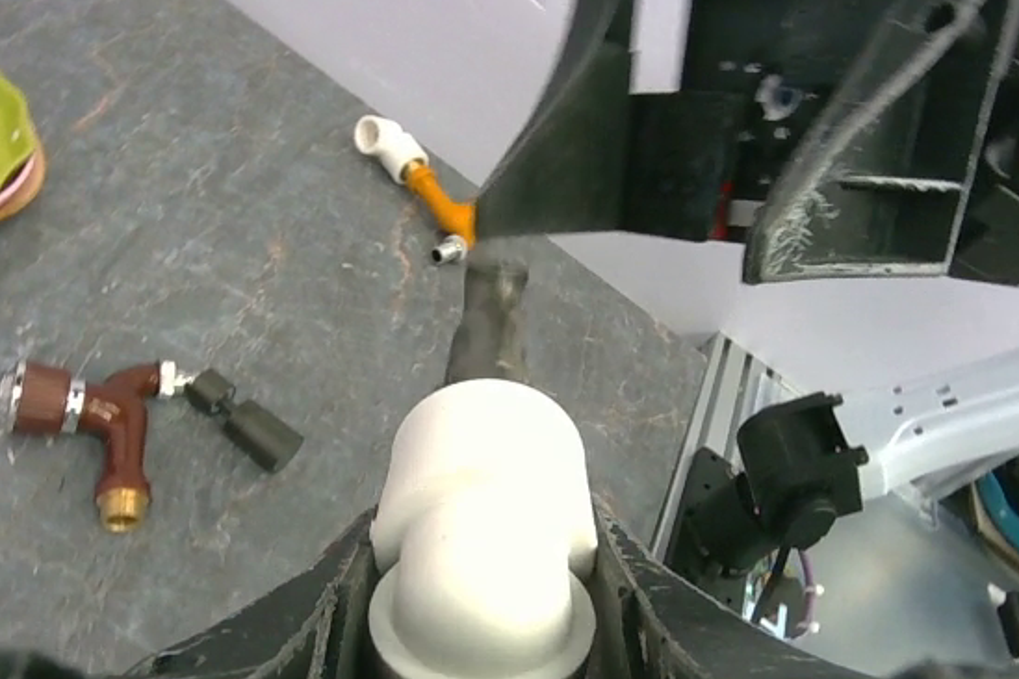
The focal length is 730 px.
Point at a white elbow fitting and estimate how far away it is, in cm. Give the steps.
Location: (483, 535)
Edge pixels: (372, 602), (591, 607)
Size in the image = sqrt((591 - 372)**2 + (607 - 602)**2) = 219 px
Actual size ~ 3.1 cm
Distance from the camera = focal length * actual size / size in the image = 730 * 3.1 / 219 = 10.3 cm
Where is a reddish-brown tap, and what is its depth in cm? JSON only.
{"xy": [43, 399], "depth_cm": 36.6}
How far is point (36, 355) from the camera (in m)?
0.415
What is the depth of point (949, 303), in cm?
72.5
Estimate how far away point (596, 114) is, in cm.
25.0
